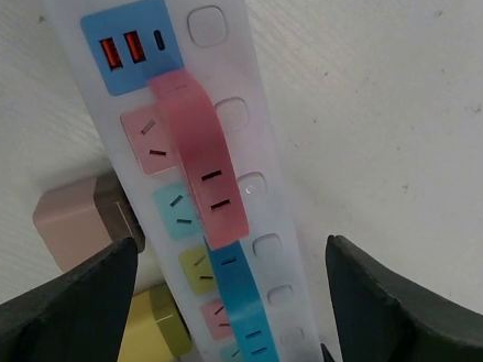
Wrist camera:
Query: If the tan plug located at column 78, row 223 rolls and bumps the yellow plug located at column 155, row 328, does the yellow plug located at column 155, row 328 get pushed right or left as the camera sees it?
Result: right
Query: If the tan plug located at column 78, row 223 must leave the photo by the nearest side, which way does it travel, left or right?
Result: left
